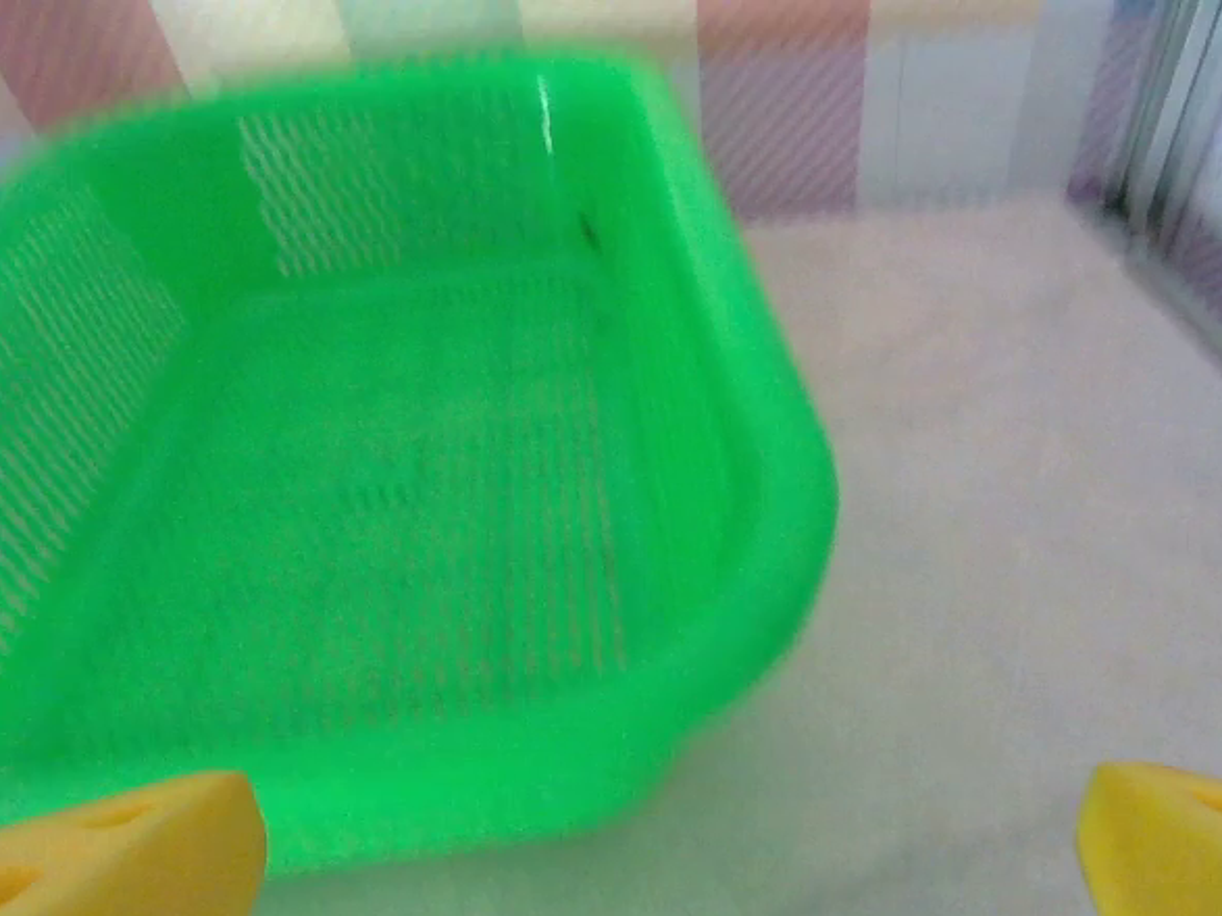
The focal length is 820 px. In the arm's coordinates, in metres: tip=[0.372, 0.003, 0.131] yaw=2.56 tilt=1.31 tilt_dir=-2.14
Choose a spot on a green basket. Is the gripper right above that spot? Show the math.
Green basket: pixel (417, 473)
Going straight down, the gripper lands: below the picture
Error right in the picture: about -0.100 m
Error up in the picture: about 0.195 m
Picture right, in the arm's axes = (cos(yaw), sin(yaw)) = (cos(2.56), sin(2.56)) = (-0.836, 0.549)
Picture up, in the arm's axes = (-sin(yaw), cos(yaw)) = (-0.549, -0.836)
Move = error right * picture right + error up * picture up = -0.100 * (-0.836, 0.549) + 0.195 * (-0.549, -0.836) = (-0.023, -0.218) m
Goal = tip + move = (0.372, 0.003) + (-0.023, -0.218) = (0.349, -0.215) m
Distance to move = sqrt((-0.023)^2 + (-0.218)^2) = 0.219 m
Lined up (within 0.02 m)? 0.219 >= 0.02, so no
